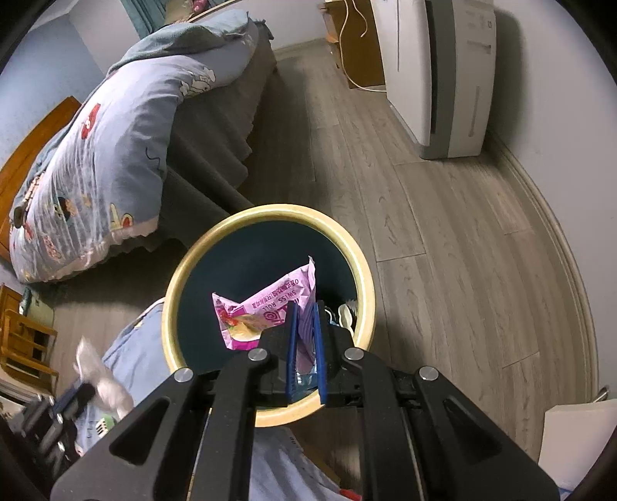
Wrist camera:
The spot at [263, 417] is 26.6 centimeters above the floor.
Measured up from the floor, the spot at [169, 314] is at 26.3 centimeters.
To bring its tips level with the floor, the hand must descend 35.1 centimeters.
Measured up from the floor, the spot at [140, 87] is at 47.3 centimeters.
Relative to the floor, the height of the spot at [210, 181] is 24.6 centimeters.
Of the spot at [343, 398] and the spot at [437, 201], the spot at [343, 398] is higher.
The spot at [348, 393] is 39.8 centimeters above the floor.
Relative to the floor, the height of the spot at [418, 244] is 0.0 centimeters.
